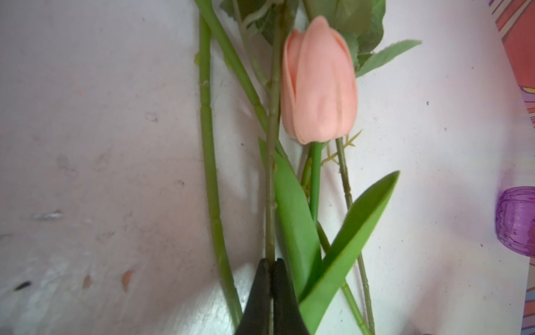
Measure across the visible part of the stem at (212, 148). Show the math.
Real size ≈ 13.4 cm
Edge pixels: (199, 29), (231, 318)
Size in the image = √((231 − 199)² + (318 − 29)²) = 291 px
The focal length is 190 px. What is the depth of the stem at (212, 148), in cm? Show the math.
Distance from the camera = focal length × real size / size in the image = 190 × 13.4 / 291 = 8.7 cm
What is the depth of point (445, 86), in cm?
21.3
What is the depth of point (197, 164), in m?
0.088
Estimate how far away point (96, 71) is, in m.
0.070
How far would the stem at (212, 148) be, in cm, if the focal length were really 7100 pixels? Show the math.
Distance from the camera = focal length × real size / size in the image = 7100 × 13.4 / 291 = 326.9 cm
